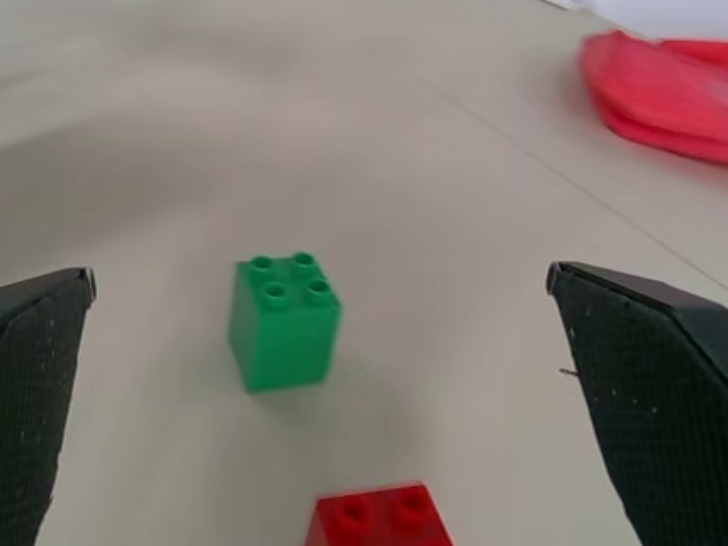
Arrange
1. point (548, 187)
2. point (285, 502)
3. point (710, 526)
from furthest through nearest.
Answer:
point (548, 187)
point (285, 502)
point (710, 526)

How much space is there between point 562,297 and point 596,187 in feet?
1.16

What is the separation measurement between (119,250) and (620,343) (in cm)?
24.8

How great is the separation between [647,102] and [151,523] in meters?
0.44

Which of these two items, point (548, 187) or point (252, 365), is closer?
point (252, 365)

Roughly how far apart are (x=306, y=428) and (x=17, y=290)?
0.16 m

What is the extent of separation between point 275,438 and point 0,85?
0.31 m

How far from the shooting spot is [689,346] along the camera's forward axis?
0.07 metres

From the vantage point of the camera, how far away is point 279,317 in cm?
22.6

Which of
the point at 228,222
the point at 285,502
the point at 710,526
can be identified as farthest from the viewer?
the point at 228,222

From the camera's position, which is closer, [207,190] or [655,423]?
[655,423]

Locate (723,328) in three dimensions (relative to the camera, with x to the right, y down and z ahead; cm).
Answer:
(3.9, 0.6, 7.8)

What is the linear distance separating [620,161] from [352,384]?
1.017 ft

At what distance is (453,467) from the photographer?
0.24m

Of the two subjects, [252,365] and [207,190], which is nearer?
[252,365]

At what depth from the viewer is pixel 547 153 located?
0.47m

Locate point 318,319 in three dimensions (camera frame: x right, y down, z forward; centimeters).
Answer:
(-1.6, 1.6, 23.4)

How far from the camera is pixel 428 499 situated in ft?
0.57

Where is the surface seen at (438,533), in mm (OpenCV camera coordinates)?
(18, 64, 172)

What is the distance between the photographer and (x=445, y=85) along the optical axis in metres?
0.54

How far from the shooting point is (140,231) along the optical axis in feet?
1.00

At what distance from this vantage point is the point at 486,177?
419 millimetres

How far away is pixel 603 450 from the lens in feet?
0.30
